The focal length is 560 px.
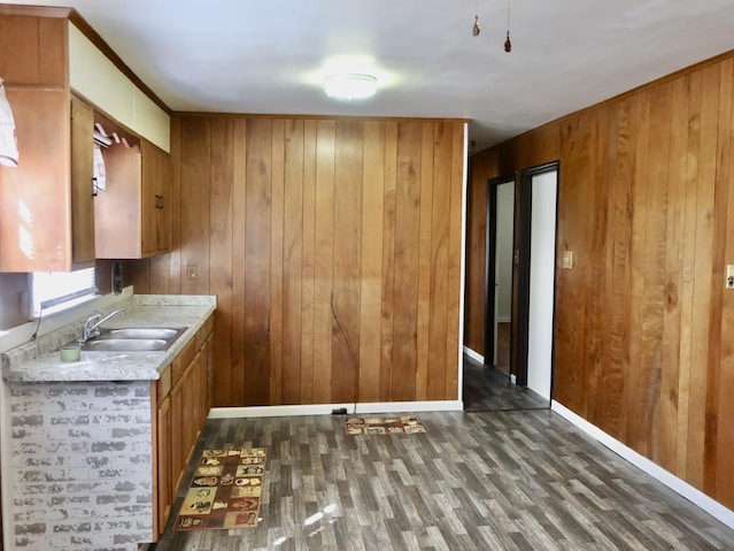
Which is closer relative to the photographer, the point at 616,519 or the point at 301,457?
the point at 616,519

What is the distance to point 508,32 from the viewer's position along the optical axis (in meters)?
2.35

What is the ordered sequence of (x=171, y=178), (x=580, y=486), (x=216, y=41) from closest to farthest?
(x=216, y=41) < (x=580, y=486) < (x=171, y=178)

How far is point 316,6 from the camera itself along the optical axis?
2.25 meters

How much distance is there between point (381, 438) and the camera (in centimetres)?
409

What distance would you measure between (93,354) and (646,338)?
3166mm

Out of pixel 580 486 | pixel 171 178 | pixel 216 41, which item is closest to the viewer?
pixel 216 41

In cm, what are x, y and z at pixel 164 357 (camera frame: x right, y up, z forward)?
(-96, -39, 266)

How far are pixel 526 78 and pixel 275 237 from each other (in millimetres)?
2205

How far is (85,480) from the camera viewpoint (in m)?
2.47

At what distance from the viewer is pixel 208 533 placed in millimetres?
2810

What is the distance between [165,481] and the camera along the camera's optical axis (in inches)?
104

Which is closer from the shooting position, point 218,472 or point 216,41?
point 216,41

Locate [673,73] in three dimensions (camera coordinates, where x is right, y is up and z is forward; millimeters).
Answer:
(1726, 1138, 3174)

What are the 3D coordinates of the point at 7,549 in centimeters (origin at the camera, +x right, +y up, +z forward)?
(-154, -117, 241)

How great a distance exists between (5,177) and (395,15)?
1738 millimetres

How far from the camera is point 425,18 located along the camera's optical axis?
7.83 ft

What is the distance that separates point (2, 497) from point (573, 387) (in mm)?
3745

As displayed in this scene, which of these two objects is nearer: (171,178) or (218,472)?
(218,472)

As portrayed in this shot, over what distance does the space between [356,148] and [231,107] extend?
3.30 feet

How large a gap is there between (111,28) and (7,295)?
1.26 metres

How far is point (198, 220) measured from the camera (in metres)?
4.39

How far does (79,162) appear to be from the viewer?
97.0 inches
